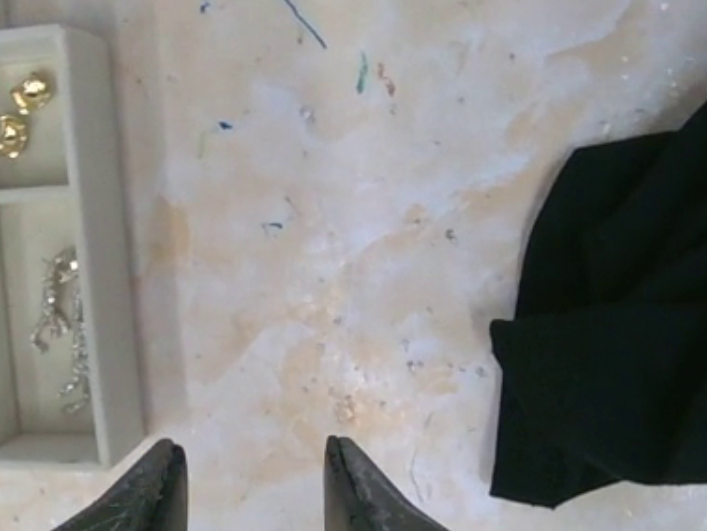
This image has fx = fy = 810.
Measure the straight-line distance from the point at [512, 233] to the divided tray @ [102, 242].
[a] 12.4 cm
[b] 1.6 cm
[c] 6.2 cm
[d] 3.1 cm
a

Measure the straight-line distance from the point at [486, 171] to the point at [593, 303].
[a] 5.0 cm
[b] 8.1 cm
a

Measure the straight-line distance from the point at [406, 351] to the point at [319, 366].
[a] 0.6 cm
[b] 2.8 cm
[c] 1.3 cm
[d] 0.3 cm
b

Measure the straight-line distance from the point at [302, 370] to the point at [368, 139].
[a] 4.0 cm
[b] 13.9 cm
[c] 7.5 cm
c

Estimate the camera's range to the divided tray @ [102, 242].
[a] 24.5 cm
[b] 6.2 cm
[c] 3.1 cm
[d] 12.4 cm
a

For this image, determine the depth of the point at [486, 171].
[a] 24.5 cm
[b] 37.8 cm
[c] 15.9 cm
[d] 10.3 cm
a

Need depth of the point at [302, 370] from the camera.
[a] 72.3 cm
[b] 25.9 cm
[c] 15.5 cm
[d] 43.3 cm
b

